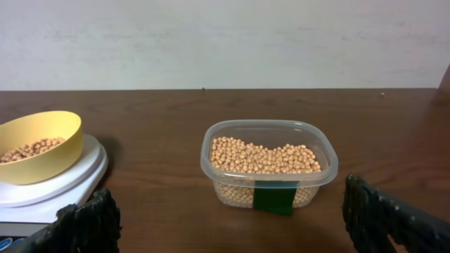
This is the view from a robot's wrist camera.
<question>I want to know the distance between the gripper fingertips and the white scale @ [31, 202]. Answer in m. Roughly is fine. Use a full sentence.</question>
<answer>Measured from the fingertips, the white scale @ [31, 202] is 0.29 m away.</answer>
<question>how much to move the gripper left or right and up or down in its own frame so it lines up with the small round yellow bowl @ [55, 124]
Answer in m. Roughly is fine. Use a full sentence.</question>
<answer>To center the small round yellow bowl @ [55, 124] on the tool axis, the gripper moves 0.25 m to the left and 0.07 m down.</answer>
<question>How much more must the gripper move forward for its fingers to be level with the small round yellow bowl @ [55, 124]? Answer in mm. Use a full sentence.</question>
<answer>The axial distance from the jaws to the small round yellow bowl @ [55, 124] is 236 mm.</answer>
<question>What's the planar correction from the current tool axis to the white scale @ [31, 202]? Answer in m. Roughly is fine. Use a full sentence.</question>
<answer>Aligning the claw with the white scale @ [31, 202] in the gripper's frame takes 0.23 m to the left and 0.12 m down.</answer>
